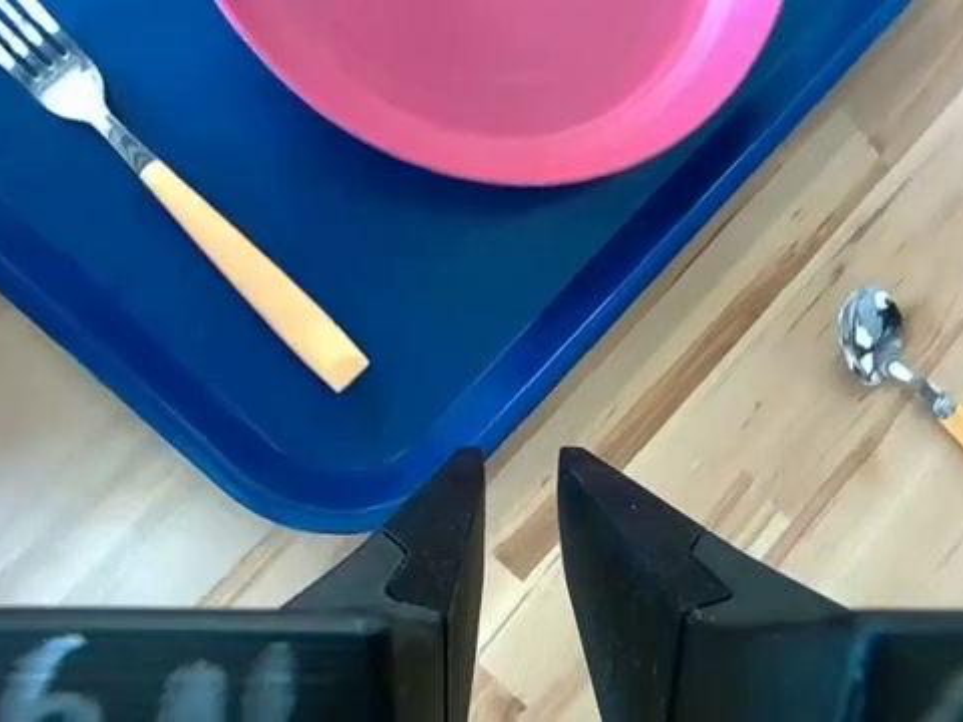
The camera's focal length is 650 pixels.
**Question:** Pushing the fork seen at [19, 37] from its left side in the image, would it travel toward the edge or the middle of the photo?
**Answer:** the middle

**Question:** If I poke the right side of the spoon seen at [871, 321], as seen in the image, does it move closer to the fork seen at [19, 37]?
**Answer:** yes

**Question:** Suppose the image is rotated 180 degrees. Which of the spoon seen at [871, 321] or the fork seen at [19, 37] would end up nearer the top edge?
**Answer:** the spoon

